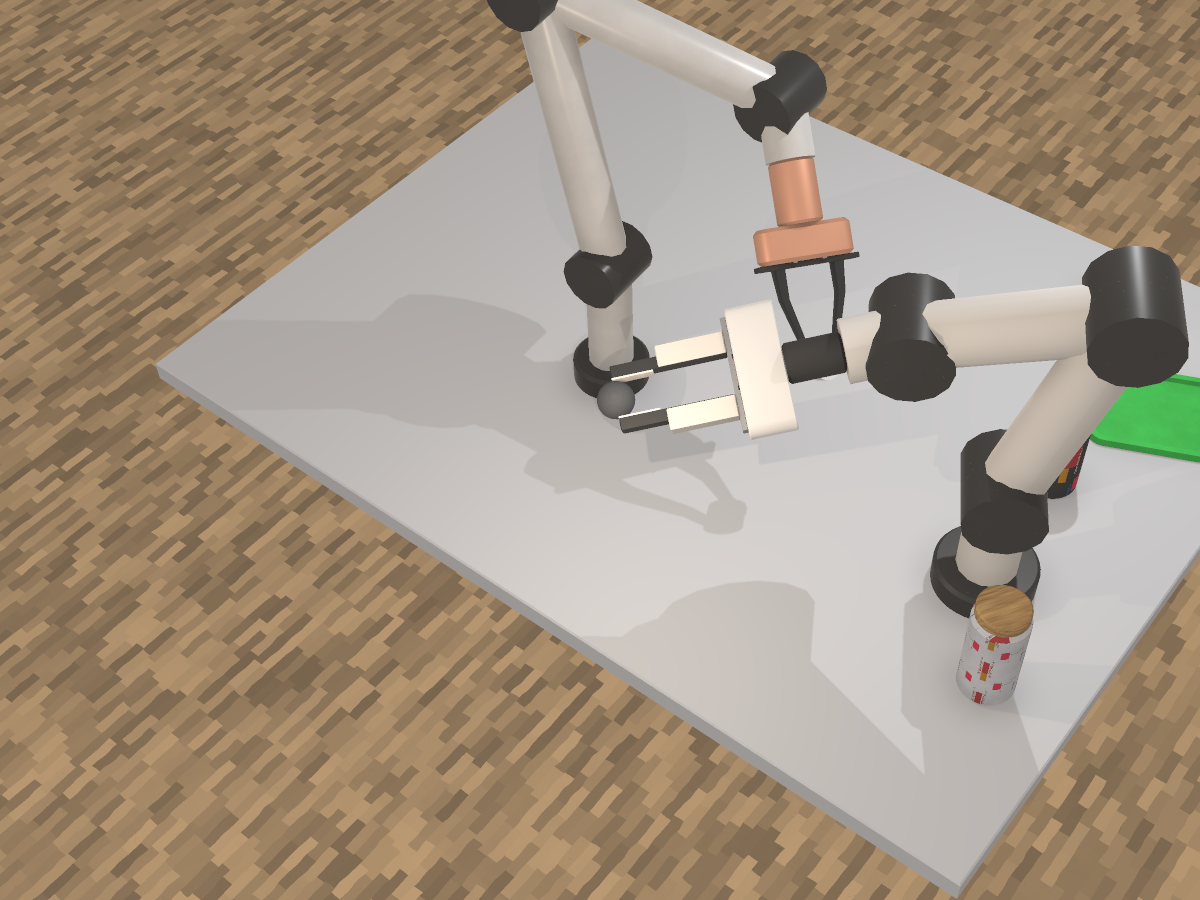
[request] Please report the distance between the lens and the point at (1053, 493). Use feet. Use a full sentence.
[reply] Relative to the camera, the point at (1053, 493) sits at a depth of 6.3 ft.
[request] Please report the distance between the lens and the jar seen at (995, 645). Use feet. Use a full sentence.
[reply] Relative to the camera, the jar seen at (995, 645) sits at a depth of 5.4 ft.
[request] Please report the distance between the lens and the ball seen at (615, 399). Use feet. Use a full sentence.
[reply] Relative to the camera, the ball seen at (615, 399) sits at a depth of 5.6 ft.
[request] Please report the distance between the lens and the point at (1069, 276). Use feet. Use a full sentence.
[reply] Relative to the camera, the point at (1069, 276) sits at a depth of 7.1 ft.
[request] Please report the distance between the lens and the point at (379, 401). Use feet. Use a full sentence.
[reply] Relative to the camera, the point at (379, 401) sits at a depth of 6.8 ft.
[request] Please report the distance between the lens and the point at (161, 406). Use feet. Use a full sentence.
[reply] Relative to the camera, the point at (161, 406) sits at a depth of 10.2 ft.
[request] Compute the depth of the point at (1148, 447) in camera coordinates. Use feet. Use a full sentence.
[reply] The point at (1148, 447) lies at roughly 6.4 ft from the camera.
